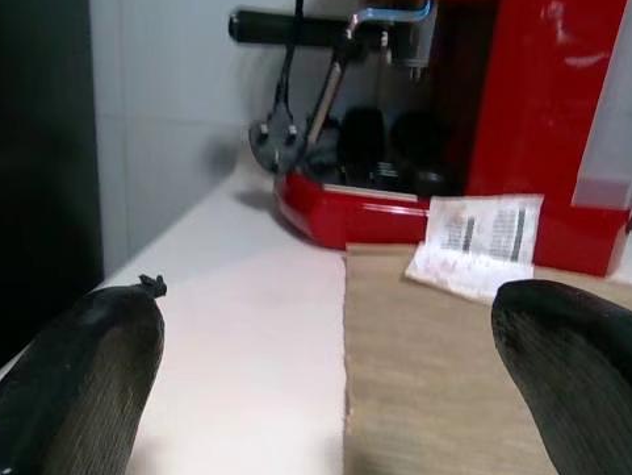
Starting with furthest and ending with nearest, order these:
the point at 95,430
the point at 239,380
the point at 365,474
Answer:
the point at 239,380 > the point at 365,474 > the point at 95,430

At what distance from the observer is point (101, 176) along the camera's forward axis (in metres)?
0.622

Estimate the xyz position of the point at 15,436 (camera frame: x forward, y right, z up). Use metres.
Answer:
(0.055, -0.033, -0.022)

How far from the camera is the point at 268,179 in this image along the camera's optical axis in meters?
0.553

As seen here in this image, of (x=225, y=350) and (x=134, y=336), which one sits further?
(x=225, y=350)

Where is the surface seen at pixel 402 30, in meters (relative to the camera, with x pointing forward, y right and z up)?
(0.397, 0.063, 0.151)

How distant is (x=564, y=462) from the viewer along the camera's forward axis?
0.085 m

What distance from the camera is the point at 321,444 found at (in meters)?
0.187

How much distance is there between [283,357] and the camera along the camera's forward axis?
0.239 meters

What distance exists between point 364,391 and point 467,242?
171 mm

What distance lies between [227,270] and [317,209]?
83 mm

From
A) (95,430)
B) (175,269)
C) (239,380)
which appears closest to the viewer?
(95,430)

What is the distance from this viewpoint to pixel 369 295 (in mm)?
306

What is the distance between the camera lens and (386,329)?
10.63 inches

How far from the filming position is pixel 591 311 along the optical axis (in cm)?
7.9

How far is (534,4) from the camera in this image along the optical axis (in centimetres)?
32.3

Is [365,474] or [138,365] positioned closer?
[138,365]

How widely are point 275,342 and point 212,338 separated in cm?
3.0

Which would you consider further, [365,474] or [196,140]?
[196,140]

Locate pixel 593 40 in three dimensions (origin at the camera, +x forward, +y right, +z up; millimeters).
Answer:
(325, 163, 117)

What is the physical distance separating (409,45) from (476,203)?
0.133 m

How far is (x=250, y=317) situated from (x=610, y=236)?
0.250 metres

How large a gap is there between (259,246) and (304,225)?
0.119 ft
